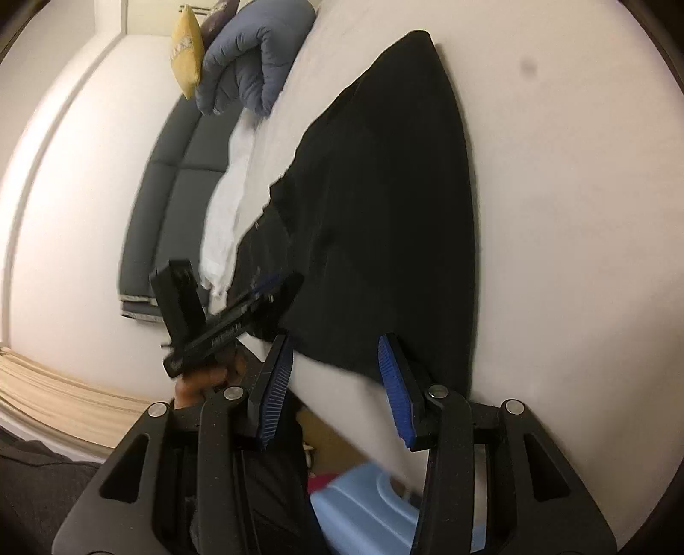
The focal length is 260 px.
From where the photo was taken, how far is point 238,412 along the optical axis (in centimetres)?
6.7

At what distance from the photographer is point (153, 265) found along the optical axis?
1.479 metres

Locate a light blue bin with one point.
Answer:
(364, 508)

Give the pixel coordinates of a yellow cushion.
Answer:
[187,51]

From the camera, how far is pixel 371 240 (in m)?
0.153

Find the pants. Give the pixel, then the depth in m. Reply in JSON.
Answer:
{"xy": [384, 205], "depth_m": 0.145}

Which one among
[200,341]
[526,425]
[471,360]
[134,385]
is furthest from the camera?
[134,385]

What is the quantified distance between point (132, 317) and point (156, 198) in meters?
0.843

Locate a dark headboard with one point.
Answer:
[170,192]

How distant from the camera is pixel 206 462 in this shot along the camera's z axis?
4.5cm

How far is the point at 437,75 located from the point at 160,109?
2.347 meters

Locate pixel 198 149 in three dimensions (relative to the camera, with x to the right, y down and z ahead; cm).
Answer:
(-110.3, -102.8, 165.3)

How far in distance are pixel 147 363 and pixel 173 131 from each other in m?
1.743

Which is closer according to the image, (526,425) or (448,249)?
(526,425)

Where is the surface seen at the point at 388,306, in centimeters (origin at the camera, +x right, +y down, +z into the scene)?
(2.5, 1.3, 13.7)

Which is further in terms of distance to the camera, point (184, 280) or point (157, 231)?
point (157, 231)

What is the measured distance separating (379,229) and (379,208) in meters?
0.013

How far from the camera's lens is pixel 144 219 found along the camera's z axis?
1.434 meters

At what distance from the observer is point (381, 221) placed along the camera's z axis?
146 millimetres

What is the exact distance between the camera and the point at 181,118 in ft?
4.965

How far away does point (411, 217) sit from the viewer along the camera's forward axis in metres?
0.128
